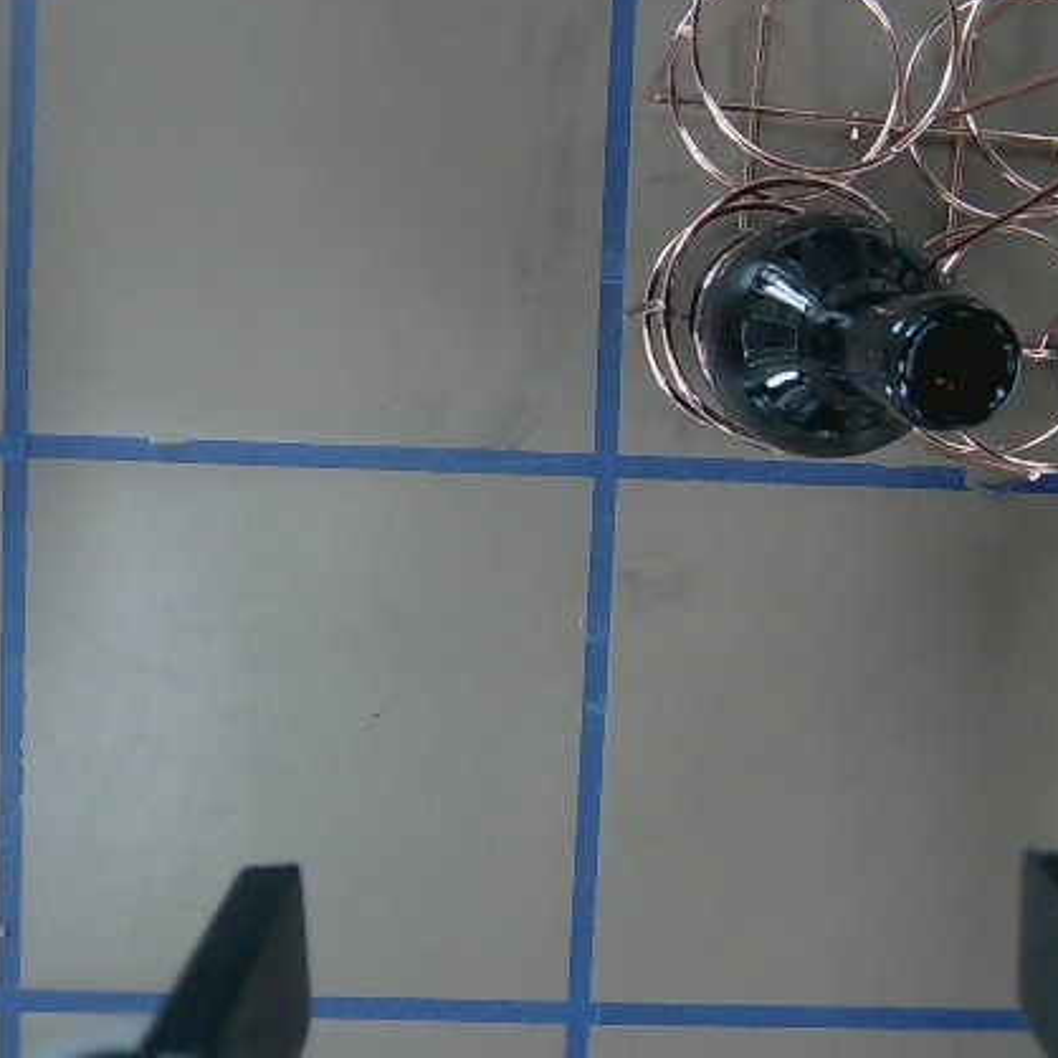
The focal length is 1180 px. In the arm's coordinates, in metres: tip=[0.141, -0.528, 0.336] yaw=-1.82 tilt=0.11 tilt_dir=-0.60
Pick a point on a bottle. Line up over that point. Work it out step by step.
Bottle: pixel (828, 342)
Going straight down, the gripper lands at: (570, 581)
Offset right in the picture ≈ 0.061 m
Offset up in the picture ≈ 0.083 m
Picture right, in the arm's axes = (cos(yaw), sin(yaw)) = (cos(-1.82), sin(-1.82)) = (-0.247, -0.969)
Picture up, in the arm's axes = (-sin(yaw), cos(yaw)) = (0.969, -0.247)
Move = offset right * picture right + offset up * picture up = 0.061 * (-0.247, -0.969) + 0.083 * (0.969, -0.247) = (0.065, -0.080) m
New position = tip + move = (0.141, -0.528) + (0.065, -0.080) = (0.206, -0.608) m
Length of the move = sqrt(0.065^2 + (-0.080)^2) = 0.103 m
Lined up to begin with (within 0.02 m)? 0.103 >= 0.02, so no
